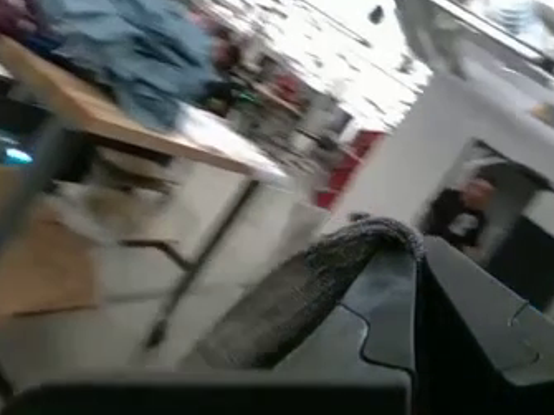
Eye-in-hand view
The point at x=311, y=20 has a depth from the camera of 482 cm.
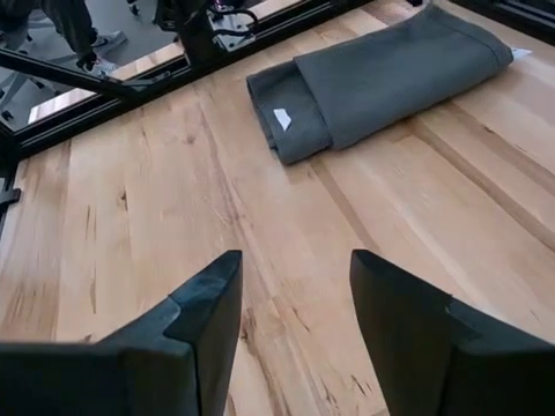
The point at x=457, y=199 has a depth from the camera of 35 cm.
